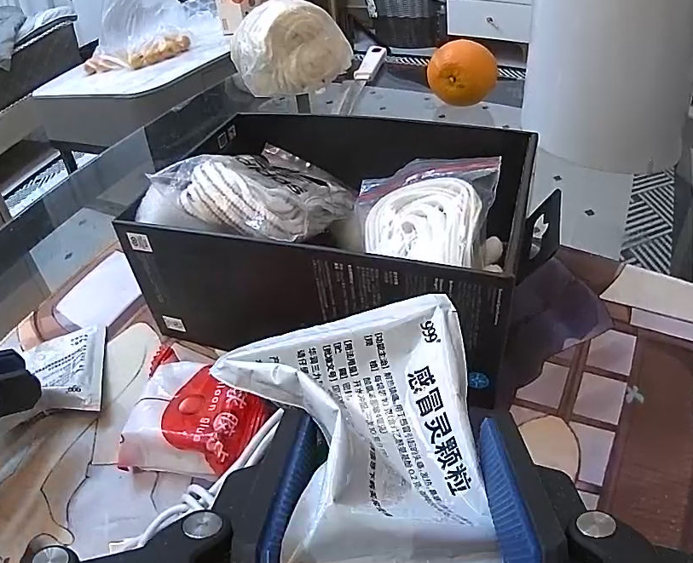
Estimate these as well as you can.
**Question:** How far away from the viewer does the crumpled white printed medicine pouch near (x=390, y=433) sit in millimetres? No need to be exact.
**Answer:** 127mm

**Question:** What's the depth of the black cardboard box near (x=321, y=289) in this frame in millimetres? No need to be exact.
**Answer:** 199mm

**Question:** Which of the spot at pixel (x=378, y=279) and the spot at pixel (x=464, y=234) is the camera farther from?
**Answer:** the spot at pixel (x=464, y=234)

**Question:** How far does the camera sit from the spot at pixel (x=359, y=232) in millimetres? No need to be exact.
**Answer:** 252mm

**Question:** What distance separates the spot at pixel (x=38, y=103) from the camera in millimetres? No need to be exact.
**Answer:** 1165mm

**Question:** For this image, determine the depth of the spot at pixel (x=628, y=495). Measure in millimetres. No need to be exact.
**Answer:** 170mm

**Question:** What's the distance from my viewpoint to the spot at pixel (x=276, y=472) in millimetres? No need to be exact.
**Answer:** 94mm

**Question:** From this vantage point, how far off is the spot at pixel (x=510, y=17) in millimetres? No need to be exact.
**Answer:** 1712mm

